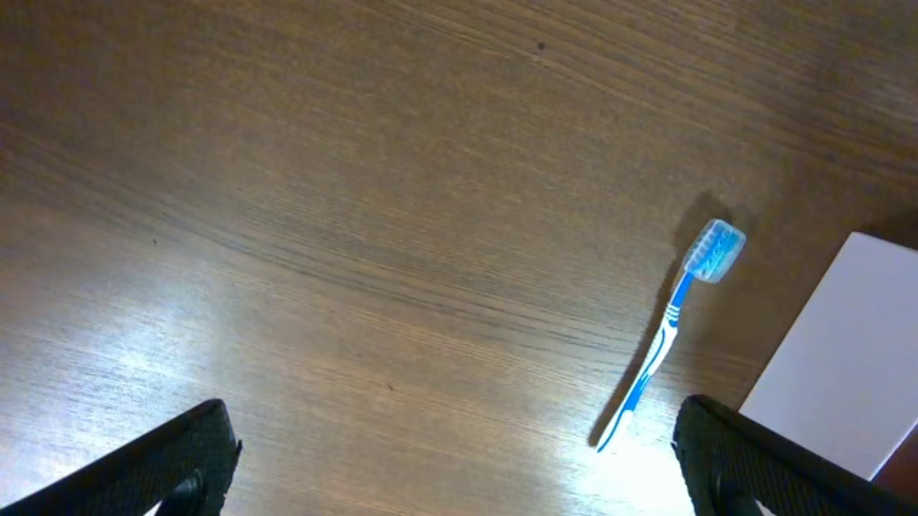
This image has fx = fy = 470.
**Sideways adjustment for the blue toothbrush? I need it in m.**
0.153 m to the right

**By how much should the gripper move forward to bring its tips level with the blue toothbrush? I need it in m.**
approximately 0.182 m

